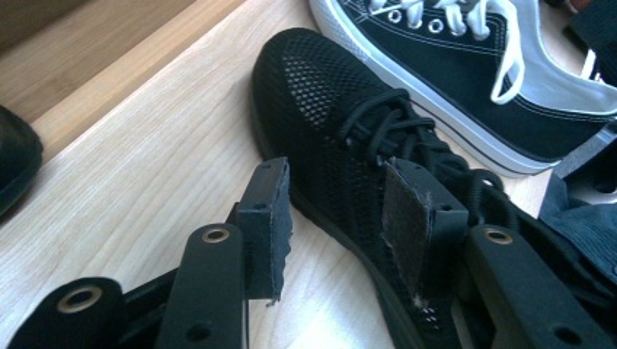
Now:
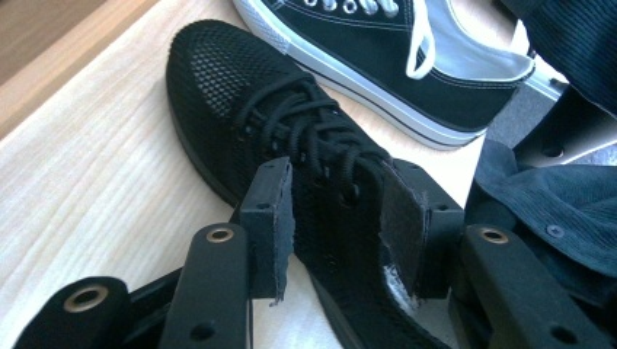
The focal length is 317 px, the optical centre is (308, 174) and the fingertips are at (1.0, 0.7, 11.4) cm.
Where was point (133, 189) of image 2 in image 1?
[208, 187]
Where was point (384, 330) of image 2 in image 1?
out of view
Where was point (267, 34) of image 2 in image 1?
[346, 46]
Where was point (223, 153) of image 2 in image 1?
[313, 162]
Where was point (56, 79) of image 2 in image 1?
[144, 73]
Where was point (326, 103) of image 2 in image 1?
[423, 122]
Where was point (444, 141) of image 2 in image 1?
[516, 169]
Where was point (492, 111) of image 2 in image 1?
[575, 143]
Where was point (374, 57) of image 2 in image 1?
[457, 79]
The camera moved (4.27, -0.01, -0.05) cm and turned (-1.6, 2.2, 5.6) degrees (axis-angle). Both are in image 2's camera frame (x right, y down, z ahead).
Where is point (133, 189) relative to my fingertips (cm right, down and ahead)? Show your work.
Same point in image 1: (208, 187)
Lens distortion: small
Without the rotation = (208, 187) rotated by (1.6, -2.2, -5.6) degrees = (196, 189)
Disparity in x = 196 − 133 = 63 px
Pixels from centre = 196 − 308 = -112 px
Depth = (focal length × move right − pixels from centre × move ahead) / disparity = (317 × 4.27 − (-112) × (-0.05)) / 63 = (1353.59 − 5.6) / 63 = 1347.99 / 63 = 21.4 cm
Right of the camera = (x − centre x) × depth / focal length = (133 − 308) × 21.4 / 317 = -11.8 cm
Down from the camera = (y − centre y) × depth / focal length = (189 − 174) × 21.4 / 317 = 1.0 cm
Offset = (right, down, depth) − fingertips = (-11.8, 1.0, 21.4) − (1.0, 0.7, 11.4) = (-12.8, 0.3, 10.0) cm
Between the fingers? no
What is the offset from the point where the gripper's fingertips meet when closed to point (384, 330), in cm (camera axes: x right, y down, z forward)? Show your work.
Same point in image 1: out of view, so can't triangulate
Depth ≈ 13.9 cm
Right of the camera = (x − centre x) × depth / focal length = (384 − 308) × 13.9 / 317 = 3.3 cm
Down from the camera = (y − centre y) × depth / focal length = (330 − 174) × 13.9 / 317 = 6.8 cm
Offset = (right, down, depth) − fingertips = (3.3, 6.8, 13.9) − (1.0, 0.7, 11.4) = (2.3, 6.1, 2.5) cm
Between the fingers? no
